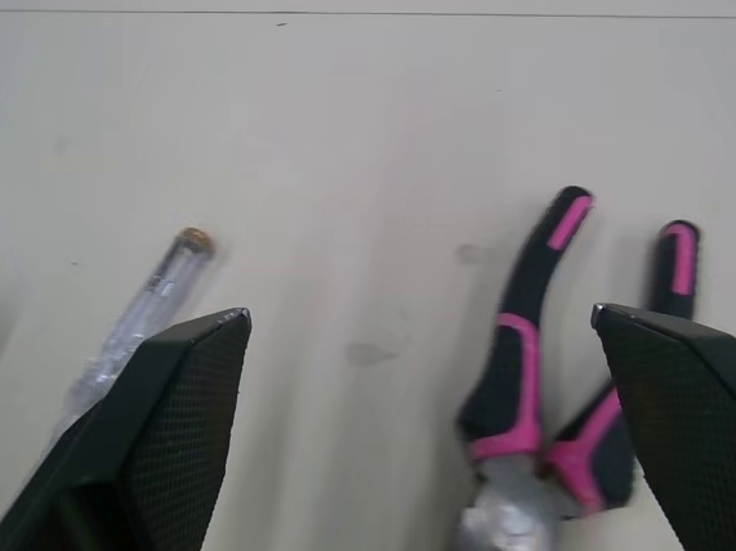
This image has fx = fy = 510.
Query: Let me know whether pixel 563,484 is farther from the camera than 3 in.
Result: Yes
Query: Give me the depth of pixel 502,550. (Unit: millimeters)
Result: 111
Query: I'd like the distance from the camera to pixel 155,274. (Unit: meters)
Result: 0.187
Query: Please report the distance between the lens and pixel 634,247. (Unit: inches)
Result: 6.6
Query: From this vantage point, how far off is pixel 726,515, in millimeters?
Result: 65
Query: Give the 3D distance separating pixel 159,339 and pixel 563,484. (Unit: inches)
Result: 4.0
